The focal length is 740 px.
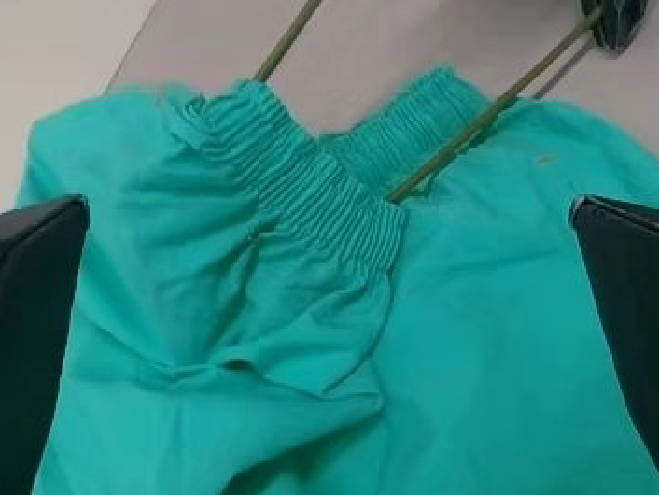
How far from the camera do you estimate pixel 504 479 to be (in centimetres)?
21.9

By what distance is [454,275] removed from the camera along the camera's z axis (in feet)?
0.865

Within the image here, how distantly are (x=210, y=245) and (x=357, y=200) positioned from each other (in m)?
0.058

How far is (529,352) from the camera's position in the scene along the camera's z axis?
0.242 m

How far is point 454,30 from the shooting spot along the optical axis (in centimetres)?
35.3

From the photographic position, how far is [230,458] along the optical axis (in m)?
0.221

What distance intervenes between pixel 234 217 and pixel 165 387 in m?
0.062

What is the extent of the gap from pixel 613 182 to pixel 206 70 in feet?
0.715

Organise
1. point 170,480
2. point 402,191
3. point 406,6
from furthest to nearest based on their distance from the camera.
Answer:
point 406,6 → point 402,191 → point 170,480

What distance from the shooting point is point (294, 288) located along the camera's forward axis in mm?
261

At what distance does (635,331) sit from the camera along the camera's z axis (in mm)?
94

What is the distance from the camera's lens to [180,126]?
0.245 meters

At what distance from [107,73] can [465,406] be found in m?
0.294

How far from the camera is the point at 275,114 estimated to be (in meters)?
0.259

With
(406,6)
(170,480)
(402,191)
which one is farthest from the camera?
(406,6)

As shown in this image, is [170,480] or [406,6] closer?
[170,480]

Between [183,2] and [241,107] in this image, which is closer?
[241,107]

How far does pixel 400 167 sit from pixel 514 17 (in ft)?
0.362

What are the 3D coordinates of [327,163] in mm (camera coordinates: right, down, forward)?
(-1, -31, 269)

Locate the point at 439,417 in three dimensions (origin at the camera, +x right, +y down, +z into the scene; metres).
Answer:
(0.033, 0.052, 0.235)

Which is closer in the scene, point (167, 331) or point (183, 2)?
point (167, 331)

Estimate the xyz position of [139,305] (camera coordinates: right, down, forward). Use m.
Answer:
(-0.064, 0.019, 0.241)
